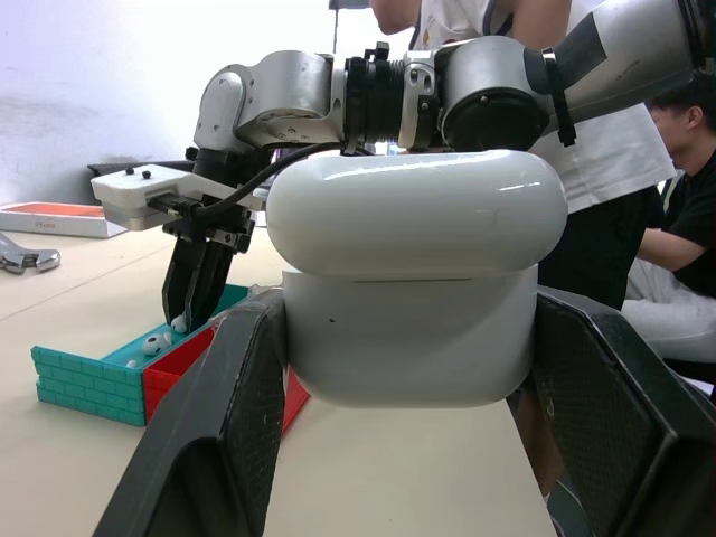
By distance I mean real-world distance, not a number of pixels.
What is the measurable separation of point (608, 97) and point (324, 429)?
0.268 metres

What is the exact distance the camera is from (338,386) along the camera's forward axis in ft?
0.295

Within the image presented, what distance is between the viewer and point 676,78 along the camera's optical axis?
10.20 inches

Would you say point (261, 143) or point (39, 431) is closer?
point (39, 431)

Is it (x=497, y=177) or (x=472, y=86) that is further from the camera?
(x=472, y=86)

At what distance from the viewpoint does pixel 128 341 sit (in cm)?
33.0

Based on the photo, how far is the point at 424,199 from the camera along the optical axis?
0.236 ft

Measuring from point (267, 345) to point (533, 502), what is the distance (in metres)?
0.192

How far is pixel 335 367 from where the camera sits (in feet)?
0.292

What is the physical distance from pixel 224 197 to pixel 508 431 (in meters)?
0.233

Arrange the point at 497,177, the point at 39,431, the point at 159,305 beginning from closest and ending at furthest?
the point at 497,177 < the point at 39,431 < the point at 159,305

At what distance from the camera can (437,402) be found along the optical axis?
89 millimetres

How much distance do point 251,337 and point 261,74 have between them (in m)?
0.267

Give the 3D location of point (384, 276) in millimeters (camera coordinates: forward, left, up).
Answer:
(81, -5, -1)

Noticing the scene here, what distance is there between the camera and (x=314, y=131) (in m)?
0.306

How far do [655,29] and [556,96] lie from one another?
60 millimetres

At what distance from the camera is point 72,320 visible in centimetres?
36.7

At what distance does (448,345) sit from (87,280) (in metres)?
0.490

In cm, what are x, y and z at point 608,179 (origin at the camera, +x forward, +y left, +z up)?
(84.1, -48.9, 18.1)

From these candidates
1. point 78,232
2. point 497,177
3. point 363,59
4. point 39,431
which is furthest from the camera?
point 78,232

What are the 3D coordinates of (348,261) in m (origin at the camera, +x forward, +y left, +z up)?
(0.077, 0.001, 0.002)

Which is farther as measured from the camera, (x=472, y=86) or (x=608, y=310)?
(x=472, y=86)

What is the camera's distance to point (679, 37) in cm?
24.7
